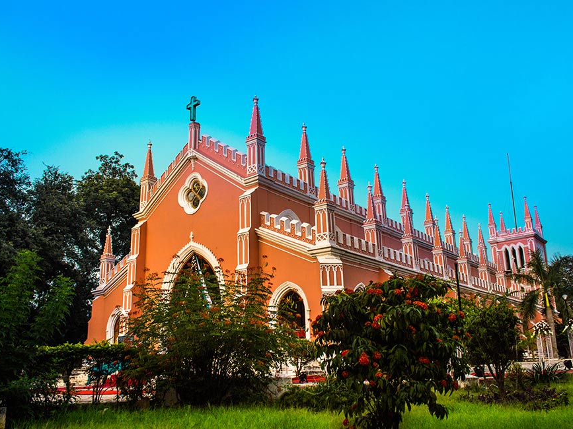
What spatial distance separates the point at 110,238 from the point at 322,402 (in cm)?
1942

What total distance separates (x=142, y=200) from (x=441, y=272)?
1429cm

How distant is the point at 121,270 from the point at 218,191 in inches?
250

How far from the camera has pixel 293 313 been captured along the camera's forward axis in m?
17.9

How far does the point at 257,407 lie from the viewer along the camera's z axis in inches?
382

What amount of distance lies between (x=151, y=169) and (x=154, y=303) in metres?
15.7

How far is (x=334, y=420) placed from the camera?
8480mm

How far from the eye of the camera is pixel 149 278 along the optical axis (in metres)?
13.4

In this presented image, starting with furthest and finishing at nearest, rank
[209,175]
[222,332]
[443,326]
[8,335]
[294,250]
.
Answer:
1. [209,175]
2. [294,250]
3. [222,332]
4. [8,335]
5. [443,326]

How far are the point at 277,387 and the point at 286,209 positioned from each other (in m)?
11.6

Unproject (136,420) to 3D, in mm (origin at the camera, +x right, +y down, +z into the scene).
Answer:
(-2373, 3258, 8529)

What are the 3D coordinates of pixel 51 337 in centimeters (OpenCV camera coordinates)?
(-407, 213, 933)

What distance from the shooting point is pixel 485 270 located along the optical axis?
3017 centimetres

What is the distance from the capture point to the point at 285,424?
7828 mm

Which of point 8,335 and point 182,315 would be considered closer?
point 8,335

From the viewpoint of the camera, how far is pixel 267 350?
35.7 ft

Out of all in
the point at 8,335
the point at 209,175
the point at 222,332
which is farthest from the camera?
the point at 209,175

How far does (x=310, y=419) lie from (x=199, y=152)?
16.7m

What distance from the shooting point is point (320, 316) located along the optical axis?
24.2 ft

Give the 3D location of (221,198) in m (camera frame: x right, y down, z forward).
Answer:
(-2.64, -0.66, 21.92)

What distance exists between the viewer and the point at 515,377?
1209cm

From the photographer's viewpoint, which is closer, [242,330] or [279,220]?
[242,330]

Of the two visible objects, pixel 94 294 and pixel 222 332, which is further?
pixel 94 294
